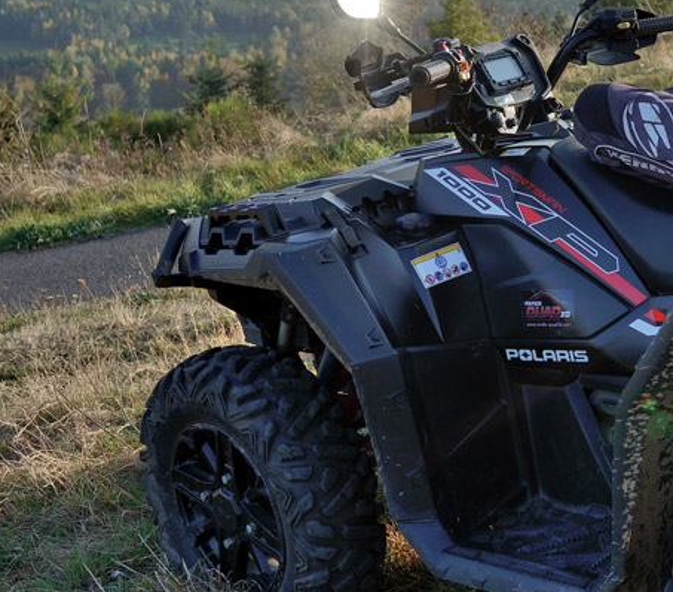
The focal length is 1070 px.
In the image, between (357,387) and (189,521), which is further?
(189,521)

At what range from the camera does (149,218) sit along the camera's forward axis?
1225 centimetres

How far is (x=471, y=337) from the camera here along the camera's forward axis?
3.06m

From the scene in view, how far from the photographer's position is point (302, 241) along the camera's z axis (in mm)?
3057

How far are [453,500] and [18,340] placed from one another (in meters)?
4.65

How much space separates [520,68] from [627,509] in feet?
4.81

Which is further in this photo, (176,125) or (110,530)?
(176,125)

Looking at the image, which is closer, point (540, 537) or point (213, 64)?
point (540, 537)

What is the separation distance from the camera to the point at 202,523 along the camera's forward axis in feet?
11.7

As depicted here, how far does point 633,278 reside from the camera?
2.74m

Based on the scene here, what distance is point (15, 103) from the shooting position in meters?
28.8

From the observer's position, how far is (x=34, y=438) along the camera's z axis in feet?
17.4

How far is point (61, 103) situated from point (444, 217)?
1334 inches

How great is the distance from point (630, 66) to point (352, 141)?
3.73 metres

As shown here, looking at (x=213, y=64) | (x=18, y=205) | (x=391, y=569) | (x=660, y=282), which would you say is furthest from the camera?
(x=213, y=64)

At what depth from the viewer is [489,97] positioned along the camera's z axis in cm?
309

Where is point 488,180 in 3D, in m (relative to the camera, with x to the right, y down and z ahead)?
(0.44, -0.34, 3.06)

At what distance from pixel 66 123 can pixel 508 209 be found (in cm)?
2992

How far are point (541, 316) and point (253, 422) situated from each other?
888mm

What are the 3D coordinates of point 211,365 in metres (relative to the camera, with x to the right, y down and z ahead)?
(-0.37, 0.21, 3.31)

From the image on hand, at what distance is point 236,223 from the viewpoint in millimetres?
3333

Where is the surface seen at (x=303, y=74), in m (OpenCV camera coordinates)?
(-1.16, -7.87, 37.92)

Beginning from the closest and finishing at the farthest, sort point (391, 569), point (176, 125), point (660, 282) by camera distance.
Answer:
point (660, 282), point (391, 569), point (176, 125)
